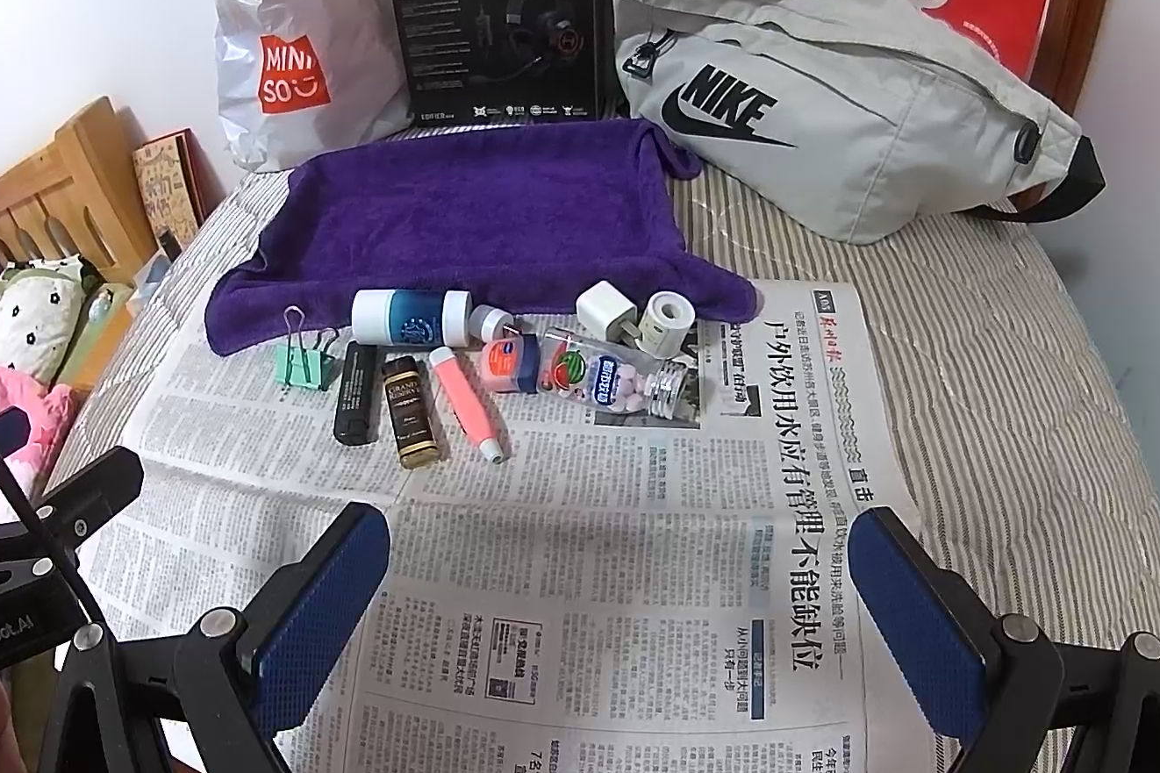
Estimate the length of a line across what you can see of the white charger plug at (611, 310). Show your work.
Real span ≈ 3.6 cm
Edge pixels: (577, 323), (632, 303)
Apparent span = sqrt((632 - 577)^2 + (323 - 303)^2) = 59 px
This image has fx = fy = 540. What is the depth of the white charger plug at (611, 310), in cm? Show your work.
Distance = focal length * real span / apparent span = 540 * 3.6 / 59 = 32.9 cm
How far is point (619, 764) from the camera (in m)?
0.18
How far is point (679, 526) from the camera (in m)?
0.25
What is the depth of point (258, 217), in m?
0.46
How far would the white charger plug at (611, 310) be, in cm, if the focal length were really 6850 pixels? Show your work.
Distance = focal length * real span / apparent span = 6850 * 3.6 / 59 = 418.0 cm
